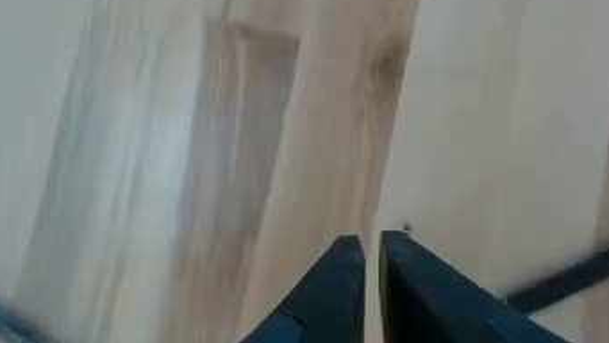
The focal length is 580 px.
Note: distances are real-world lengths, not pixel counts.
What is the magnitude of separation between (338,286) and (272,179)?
15.5cm

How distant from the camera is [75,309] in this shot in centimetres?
23.0

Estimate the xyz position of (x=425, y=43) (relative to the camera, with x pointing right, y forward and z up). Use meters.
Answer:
(0.051, 0.239, 0.053)

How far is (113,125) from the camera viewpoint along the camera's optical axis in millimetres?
235

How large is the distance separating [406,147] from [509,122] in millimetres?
44

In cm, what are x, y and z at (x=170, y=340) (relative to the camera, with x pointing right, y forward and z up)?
(-5.3, 23.0, -6.6)

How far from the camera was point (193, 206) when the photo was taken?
233 mm

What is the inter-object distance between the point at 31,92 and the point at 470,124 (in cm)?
18.0

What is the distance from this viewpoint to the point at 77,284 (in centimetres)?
23.1

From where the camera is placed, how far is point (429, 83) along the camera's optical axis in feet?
0.780

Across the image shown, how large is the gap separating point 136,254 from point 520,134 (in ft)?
0.535

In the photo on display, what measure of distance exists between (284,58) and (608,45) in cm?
13.6

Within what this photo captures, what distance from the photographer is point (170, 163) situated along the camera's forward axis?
0.769 feet

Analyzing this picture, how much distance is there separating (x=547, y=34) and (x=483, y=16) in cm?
2.8

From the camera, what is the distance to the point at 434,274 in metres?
0.086

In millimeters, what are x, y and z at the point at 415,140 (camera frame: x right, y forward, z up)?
(45, 236, 13)

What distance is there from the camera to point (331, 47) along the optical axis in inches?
9.38

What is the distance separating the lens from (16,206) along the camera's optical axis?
0.232m
